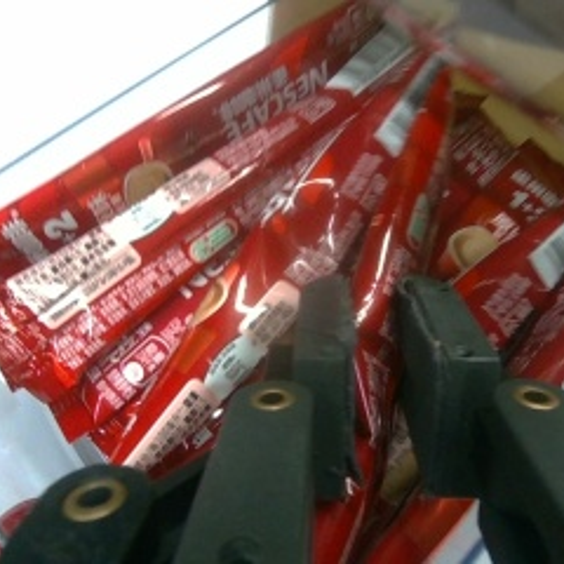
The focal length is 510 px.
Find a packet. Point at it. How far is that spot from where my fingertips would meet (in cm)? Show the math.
Where the fingertips would meet: pixel (366, 311), depth ≈ 11.2 cm
Packet: pixel (287, 71), depth ≈ 13.9 cm
Ahead = object depth - fingertip depth = 13.9 - 11.2 = 2.7 cm
Right of the fingertips ≈ -1.9 cm
Down from the fingertips ≈ -6.4 cm
Distance = sqrt(ahead^2 + right^2 + down^2) = sqrt(2.7^2 + (-1.9)^2 + (-6.4)^2) = 7.2 cm
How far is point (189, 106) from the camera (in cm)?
12.6
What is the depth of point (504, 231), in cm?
13.4
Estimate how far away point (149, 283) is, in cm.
11.7
